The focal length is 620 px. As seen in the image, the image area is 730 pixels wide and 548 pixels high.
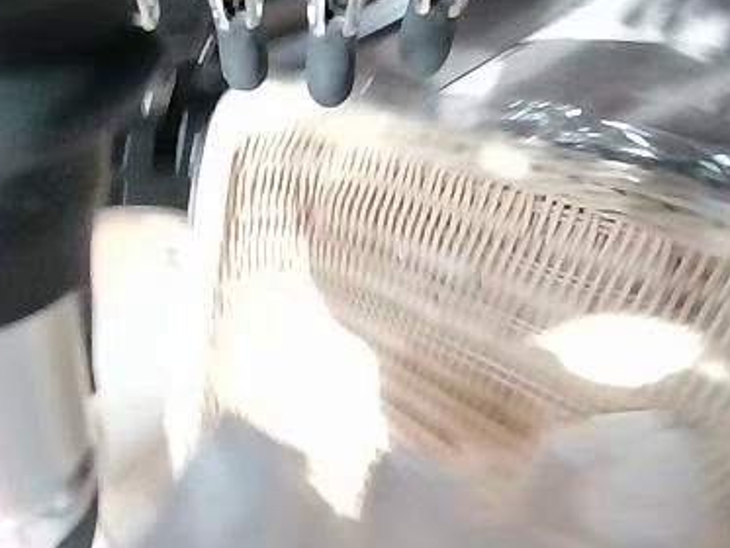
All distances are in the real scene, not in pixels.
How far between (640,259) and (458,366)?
0.101 metres

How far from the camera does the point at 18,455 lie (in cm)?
7.2

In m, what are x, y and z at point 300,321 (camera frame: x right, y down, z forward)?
(-0.038, 0.028, 0.366)

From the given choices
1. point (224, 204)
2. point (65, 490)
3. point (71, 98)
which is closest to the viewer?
point (71, 98)

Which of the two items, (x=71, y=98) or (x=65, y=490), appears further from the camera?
(x=65, y=490)

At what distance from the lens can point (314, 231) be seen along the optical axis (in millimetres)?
356

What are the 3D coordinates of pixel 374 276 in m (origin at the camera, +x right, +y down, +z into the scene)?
(0.005, 0.001, 0.348)

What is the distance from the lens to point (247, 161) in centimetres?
35.8

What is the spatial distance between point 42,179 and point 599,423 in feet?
0.967

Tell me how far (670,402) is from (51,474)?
0.286 m

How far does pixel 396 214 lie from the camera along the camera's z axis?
33.5 centimetres

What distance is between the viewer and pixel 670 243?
0.956 ft

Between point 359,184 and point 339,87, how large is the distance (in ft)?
0.523

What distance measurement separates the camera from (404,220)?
334 millimetres

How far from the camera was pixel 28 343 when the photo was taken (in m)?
0.066

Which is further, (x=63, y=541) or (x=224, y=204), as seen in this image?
(x=224, y=204)

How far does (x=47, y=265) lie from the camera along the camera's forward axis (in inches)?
2.44

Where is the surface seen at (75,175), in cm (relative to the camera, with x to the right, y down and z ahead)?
(-2.9, -1.0, 5.8)

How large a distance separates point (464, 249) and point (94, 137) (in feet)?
0.915

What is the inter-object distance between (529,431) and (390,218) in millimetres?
126

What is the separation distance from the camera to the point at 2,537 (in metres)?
0.077

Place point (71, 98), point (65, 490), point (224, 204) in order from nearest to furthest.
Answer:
1. point (71, 98)
2. point (65, 490)
3. point (224, 204)
